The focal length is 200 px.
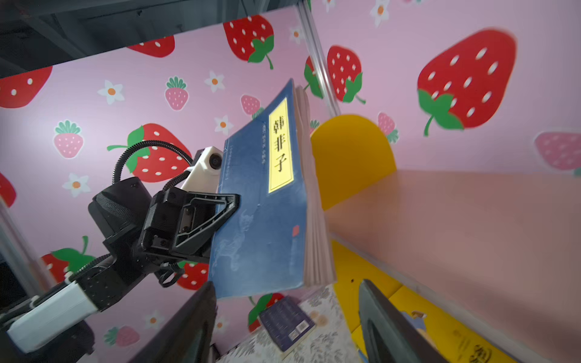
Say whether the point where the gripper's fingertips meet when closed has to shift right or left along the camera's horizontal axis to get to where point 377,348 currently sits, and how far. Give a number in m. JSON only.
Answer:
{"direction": "right", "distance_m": 0.035}

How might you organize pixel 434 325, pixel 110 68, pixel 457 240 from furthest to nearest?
pixel 110 68 > pixel 434 325 > pixel 457 240

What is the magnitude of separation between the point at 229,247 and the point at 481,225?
229mm

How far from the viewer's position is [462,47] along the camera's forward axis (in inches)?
15.62

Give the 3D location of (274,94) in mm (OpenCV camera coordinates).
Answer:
(-48, -283, 742)

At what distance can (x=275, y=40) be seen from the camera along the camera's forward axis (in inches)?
28.93

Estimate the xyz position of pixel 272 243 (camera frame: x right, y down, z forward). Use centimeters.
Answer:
(-1.1, 4.6, 14.9)

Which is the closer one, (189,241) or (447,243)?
(447,243)

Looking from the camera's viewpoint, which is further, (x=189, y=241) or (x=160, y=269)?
(x=160, y=269)

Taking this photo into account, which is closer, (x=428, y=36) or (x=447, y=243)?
(x=447, y=243)

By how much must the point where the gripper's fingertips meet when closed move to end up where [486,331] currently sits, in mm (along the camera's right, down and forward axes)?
(116, 33, 23)

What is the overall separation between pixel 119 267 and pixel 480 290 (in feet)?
1.23

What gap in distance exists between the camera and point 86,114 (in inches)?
22.73

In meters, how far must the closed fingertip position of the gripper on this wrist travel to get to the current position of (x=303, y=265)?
0.03

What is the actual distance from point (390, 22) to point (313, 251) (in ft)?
1.97

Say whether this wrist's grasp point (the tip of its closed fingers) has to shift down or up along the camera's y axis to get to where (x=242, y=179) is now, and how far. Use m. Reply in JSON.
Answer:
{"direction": "up", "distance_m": 0.048}

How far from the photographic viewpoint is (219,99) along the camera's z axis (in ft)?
2.25

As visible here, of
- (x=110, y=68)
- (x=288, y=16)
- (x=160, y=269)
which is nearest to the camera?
(x=160, y=269)

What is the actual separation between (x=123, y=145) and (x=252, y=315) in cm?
69.0

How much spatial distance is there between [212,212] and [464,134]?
0.54 meters

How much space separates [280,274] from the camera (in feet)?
0.43

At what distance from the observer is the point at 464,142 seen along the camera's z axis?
0.46m

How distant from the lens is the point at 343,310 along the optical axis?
14.55 inches

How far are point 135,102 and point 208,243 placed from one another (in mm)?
601

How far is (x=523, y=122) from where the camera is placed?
0.36m

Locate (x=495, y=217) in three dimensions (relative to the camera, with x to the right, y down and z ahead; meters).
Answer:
(0.192, 0.034, 0.187)

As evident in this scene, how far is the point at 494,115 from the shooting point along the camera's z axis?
392mm
